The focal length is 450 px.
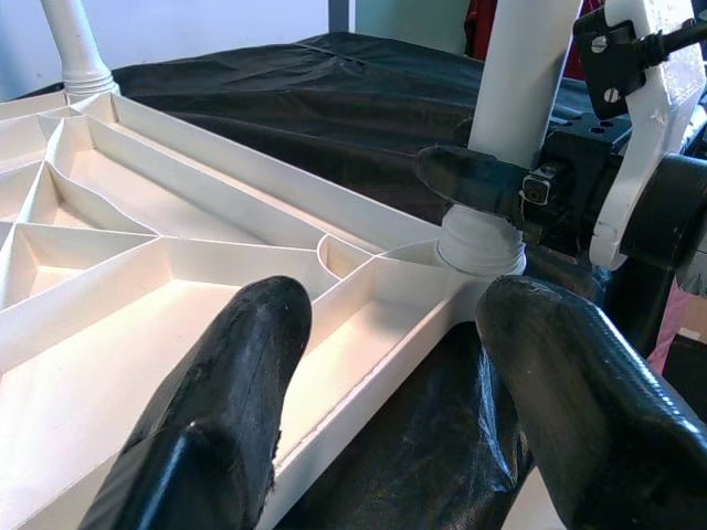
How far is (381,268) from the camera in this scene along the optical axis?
0.249 meters

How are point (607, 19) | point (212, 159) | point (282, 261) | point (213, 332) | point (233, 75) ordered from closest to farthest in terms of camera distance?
point (213, 332)
point (607, 19)
point (282, 261)
point (212, 159)
point (233, 75)

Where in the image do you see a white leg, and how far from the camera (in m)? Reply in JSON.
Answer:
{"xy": [520, 77], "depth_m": 0.207}

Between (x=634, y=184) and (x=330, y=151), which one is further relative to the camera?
(x=330, y=151)

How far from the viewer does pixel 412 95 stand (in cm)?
53.7

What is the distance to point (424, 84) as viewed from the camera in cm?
58.9

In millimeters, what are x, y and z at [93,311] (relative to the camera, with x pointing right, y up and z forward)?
(-138, -24, 232)

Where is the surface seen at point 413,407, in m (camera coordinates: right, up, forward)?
(0.026, -0.067, 0.212)

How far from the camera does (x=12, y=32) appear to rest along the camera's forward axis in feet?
1.625

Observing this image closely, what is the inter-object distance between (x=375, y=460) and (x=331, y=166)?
26.2cm

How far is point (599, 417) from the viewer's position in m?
0.062

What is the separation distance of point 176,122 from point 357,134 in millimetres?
176

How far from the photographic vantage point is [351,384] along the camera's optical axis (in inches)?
8.21

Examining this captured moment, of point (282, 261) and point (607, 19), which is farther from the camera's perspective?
point (282, 261)

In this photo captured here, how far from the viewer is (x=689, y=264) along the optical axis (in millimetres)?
184

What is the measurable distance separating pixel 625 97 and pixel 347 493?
19.3cm

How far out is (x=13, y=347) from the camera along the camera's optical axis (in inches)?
8.25
